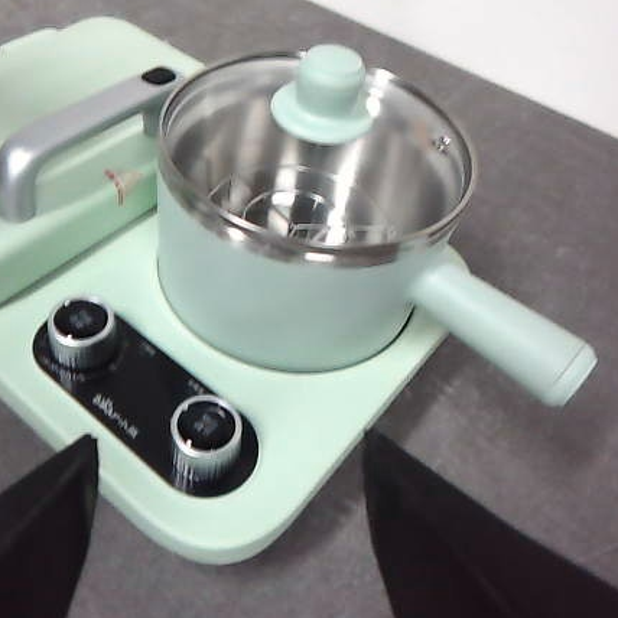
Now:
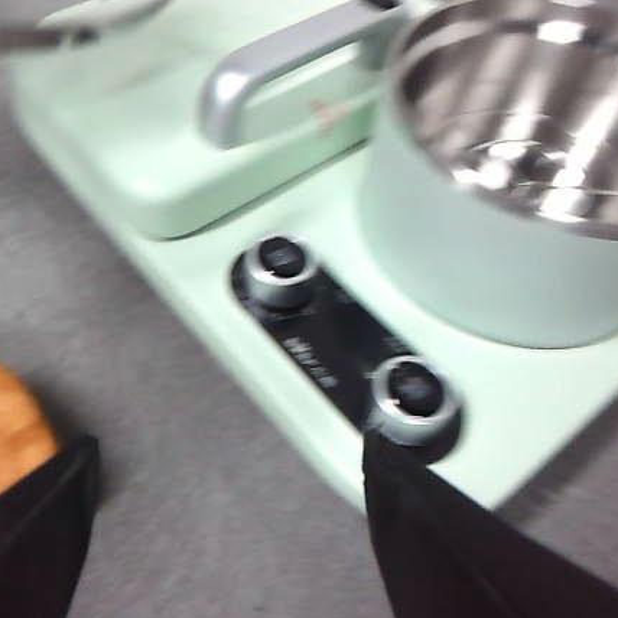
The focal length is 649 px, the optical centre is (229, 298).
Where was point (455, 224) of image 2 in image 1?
[224, 271]
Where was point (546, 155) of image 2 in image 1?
[315, 199]
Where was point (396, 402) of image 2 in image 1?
[189, 441]
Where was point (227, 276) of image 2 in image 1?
[32, 344]
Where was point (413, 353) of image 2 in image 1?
[212, 392]
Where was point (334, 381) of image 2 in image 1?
[136, 431]
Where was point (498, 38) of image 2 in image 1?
[255, 104]
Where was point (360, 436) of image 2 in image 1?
[164, 480]
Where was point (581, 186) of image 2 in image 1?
[346, 224]
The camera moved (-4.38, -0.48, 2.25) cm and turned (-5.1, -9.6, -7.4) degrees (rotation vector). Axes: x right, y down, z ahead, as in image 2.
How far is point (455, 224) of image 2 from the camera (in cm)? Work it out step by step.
Same point in image 1: (224, 271)
Lens distortion: small
Without the rotation = (224, 271) rotated by (5.1, 9.6, 7.4) degrees = (341, 219)
Shift in x = 341 - 455 = -114 px
Pixels from centre = 341 - 229 = 112 px
Depth = (focal length * move right - pixels from centre * move ahead) / shift = (649 * (-4.38) - 112 * 2.25) / (-114) = (-2842.62 - 252) / (-114) = -3094.62 / (-114) = 27.1 cm
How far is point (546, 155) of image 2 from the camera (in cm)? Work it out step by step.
Same point in image 1: (315, 199)
Lens distortion: small
Without the rotation = (315, 199) rotated by (5.1, 9.6, 7.4) degrees = (448, 154)
Shift in x = 448 - 546 = -98 px
Pixels from centre = 448 - 229 = 219 px
Depth = (focal length * move right - pixels from centre * move ahead) / shift = (649 * (-4.38) - 219 * 2.25) / (-98) = (-2842.62 - 492.75) / (-98) = -3335.37 / (-98) = 34.0 cm
